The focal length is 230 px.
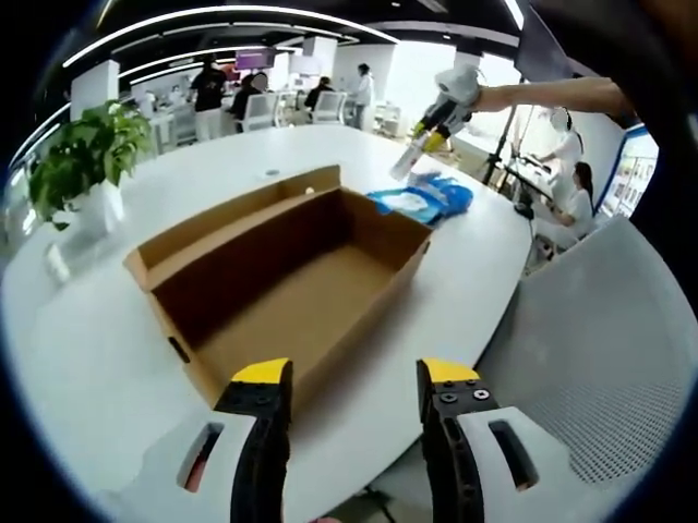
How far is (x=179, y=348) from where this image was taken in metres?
0.128

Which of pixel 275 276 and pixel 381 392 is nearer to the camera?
pixel 381 392

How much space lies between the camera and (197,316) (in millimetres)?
211

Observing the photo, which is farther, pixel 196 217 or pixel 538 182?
pixel 538 182

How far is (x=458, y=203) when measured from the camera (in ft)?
1.691

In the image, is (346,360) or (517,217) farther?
(517,217)

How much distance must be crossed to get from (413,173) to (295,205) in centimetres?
36.1

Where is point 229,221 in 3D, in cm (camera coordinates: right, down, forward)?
(-21.5, -6.5, 34.4)

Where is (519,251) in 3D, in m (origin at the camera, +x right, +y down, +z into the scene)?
(0.403, -0.022, 0.470)

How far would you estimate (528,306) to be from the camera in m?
0.298

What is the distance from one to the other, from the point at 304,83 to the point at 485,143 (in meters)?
2.978

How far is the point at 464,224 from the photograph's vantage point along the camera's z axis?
49.7 centimetres

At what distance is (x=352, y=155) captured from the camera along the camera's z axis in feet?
2.424

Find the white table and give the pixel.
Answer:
[98, 360]

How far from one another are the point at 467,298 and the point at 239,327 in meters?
0.322

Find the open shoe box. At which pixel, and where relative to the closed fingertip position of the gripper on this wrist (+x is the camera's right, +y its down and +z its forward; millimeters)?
(286, 286), offset (-89, -17, 164)

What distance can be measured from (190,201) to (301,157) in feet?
1.227

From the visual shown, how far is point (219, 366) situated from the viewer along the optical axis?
19.2 cm

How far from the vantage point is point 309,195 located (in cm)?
33.4
